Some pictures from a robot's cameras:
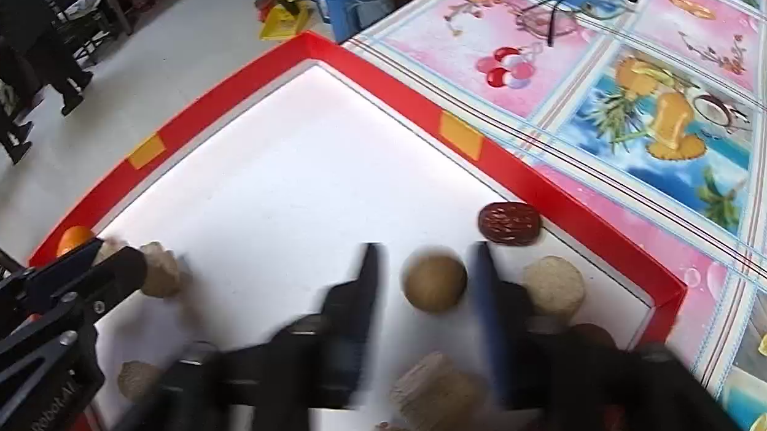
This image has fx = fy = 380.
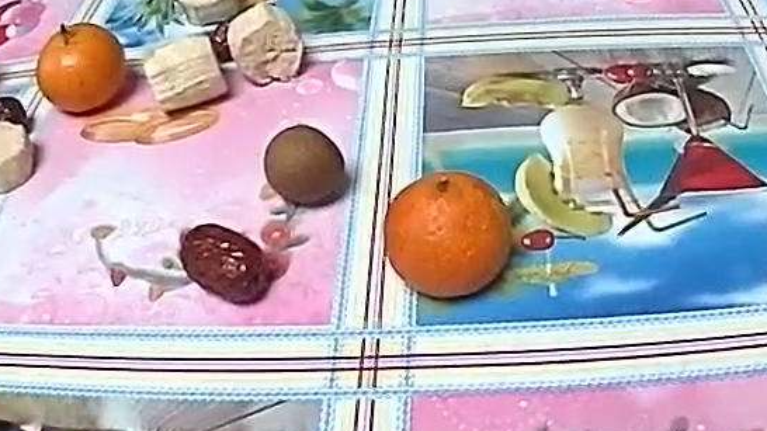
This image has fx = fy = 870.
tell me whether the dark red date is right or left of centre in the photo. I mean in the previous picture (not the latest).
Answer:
right
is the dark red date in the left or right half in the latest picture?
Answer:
left
